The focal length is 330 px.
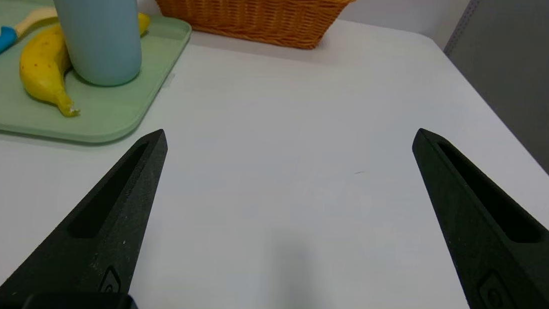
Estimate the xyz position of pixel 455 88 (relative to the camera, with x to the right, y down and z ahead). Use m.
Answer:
(0.248, -0.090, 0.453)

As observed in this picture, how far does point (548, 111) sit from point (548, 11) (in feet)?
0.672

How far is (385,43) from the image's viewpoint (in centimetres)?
54.1

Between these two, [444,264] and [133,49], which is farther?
[133,49]

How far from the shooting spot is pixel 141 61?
36.5 cm

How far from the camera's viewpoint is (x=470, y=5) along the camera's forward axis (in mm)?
670

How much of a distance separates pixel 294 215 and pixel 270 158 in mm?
62

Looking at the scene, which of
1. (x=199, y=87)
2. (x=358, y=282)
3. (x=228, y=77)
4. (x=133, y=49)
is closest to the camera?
(x=358, y=282)

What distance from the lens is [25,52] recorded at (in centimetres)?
28.2

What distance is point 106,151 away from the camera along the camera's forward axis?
25.7 cm

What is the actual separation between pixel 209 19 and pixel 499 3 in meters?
0.611

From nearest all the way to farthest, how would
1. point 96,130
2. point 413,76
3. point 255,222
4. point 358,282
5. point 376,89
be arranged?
point 358,282
point 255,222
point 96,130
point 376,89
point 413,76

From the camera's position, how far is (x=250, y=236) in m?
0.221

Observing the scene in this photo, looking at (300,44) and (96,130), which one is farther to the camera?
(300,44)

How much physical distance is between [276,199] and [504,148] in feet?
0.893

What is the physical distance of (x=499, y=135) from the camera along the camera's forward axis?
1.244 feet

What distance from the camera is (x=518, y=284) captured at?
0.069 metres

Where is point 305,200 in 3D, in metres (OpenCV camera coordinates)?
(0.024, 0.035, 0.254)

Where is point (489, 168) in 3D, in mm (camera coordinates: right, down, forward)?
(211, 14, 326)

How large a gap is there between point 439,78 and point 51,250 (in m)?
0.510

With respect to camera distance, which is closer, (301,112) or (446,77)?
(301,112)

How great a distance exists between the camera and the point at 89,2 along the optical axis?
10.15 inches

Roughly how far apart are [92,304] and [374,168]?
27.1 centimetres
